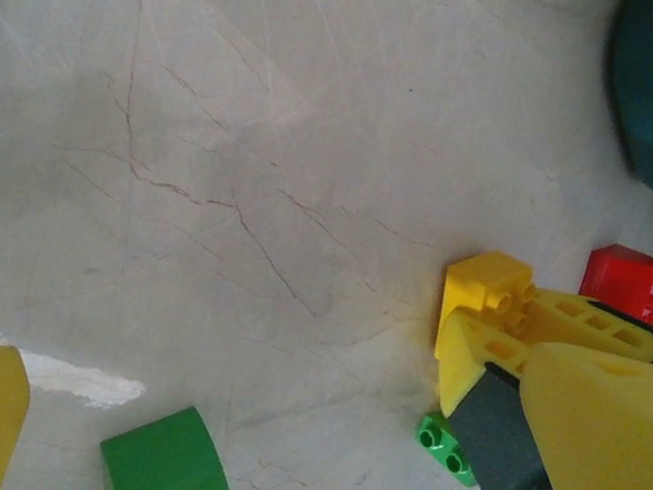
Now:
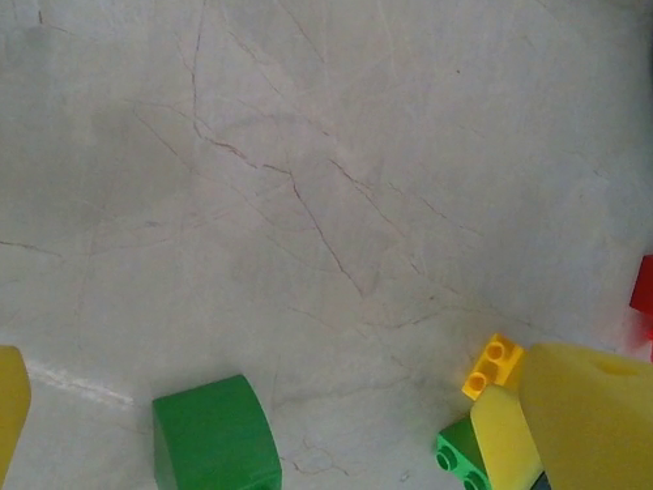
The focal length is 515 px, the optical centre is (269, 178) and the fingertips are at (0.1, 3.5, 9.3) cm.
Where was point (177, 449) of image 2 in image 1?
[127, 485]
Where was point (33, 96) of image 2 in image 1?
out of view
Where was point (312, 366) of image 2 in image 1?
[266, 390]
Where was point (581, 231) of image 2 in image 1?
[533, 234]
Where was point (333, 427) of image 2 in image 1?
[289, 444]
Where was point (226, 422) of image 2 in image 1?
[177, 456]
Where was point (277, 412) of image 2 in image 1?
[231, 437]
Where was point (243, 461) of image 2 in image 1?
[194, 488]
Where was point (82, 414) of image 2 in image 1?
[26, 465]
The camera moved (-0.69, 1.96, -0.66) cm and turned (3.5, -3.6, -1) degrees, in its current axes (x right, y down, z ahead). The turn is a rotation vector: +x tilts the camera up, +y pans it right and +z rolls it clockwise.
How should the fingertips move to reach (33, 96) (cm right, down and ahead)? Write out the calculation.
In image 1: out of view, so can't triangulate
Depth by eye ≈ 12.2 cm
Right of the camera = (x − centre x) × depth / focal length = (33 − 269) × 12.2 / 515 = -5.6 cm
Down from the camera = (y − centre y) × depth / focal length = (96 − 178) × 12.2 / 515 = -1.9 cm
From the fingertips = (right, down, depth) − fingertips = (-5.6, -1.9, 12.2) − (0.1, 3.5, 9.3) = (-5.7, -5.4, 2.9) cm
Between the fingers? no
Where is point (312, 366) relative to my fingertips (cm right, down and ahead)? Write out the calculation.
In image 1: (266, 390)
Lens distortion: small
Without the rotation = (266, 390) rotated by (-3.5, 3.6, 1) degrees = (295, 428)
Parallax in y = 428 − 366 = 62 px
Pixels from centre = 428 − 178 = 250 px
Depth = (focal length × move down − pixels from centre × move ahead) / parallax = (515 × 1.96 − 250 × (-0.66)) / 62 = (1009.4 − (-165)) / 62 = 1174.4 / 62 = 18.9 cm
Right of the camera = (x − centre x) × depth / focal length = (312 − 269) × 18.9 / 515 = 1.6 cm
Down from the camera = (y − centre y) × depth / focal length = (366 − 178) × 18.9 / 515 = 6.9 cm
From the fingertips = (right, down, depth) − fingertips = (1.6, 6.9, 18.9) − (0.1, 3.5, 9.3) = (1.5, 3.4, 9.6) cm
Between the fingers? no
